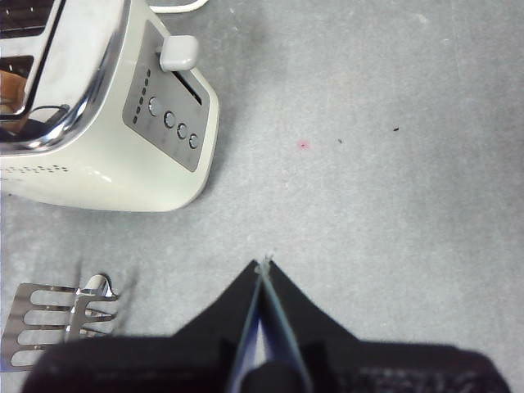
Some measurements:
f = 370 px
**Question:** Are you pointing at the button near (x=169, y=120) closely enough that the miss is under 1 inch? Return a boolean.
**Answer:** False

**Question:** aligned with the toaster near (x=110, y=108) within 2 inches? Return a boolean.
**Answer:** False

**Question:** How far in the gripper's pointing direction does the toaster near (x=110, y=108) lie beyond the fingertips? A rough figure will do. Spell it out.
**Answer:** Five inches.

